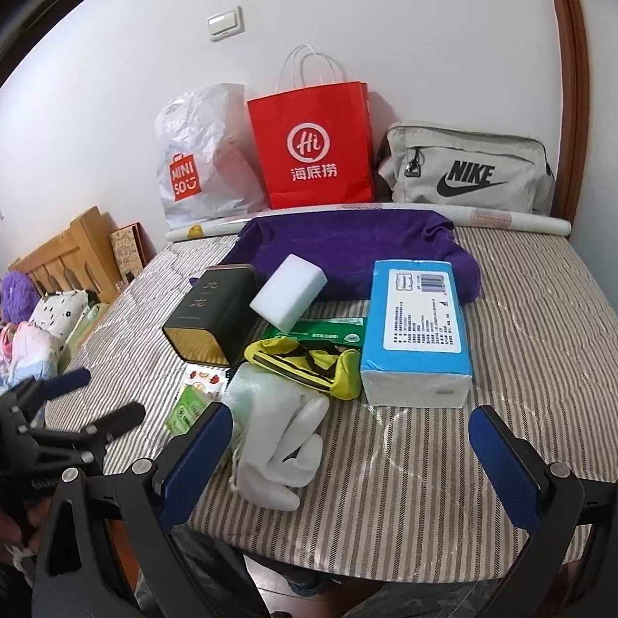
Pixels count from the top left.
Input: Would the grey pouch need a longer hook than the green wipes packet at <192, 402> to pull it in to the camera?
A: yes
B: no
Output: A
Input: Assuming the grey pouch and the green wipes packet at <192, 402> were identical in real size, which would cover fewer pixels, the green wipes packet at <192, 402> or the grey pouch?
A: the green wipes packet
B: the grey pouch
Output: B
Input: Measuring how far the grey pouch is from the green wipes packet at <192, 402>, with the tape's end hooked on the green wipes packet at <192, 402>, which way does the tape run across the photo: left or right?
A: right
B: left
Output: A
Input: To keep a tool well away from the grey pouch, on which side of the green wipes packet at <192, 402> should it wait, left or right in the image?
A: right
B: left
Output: B
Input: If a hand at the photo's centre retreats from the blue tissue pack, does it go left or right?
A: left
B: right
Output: A
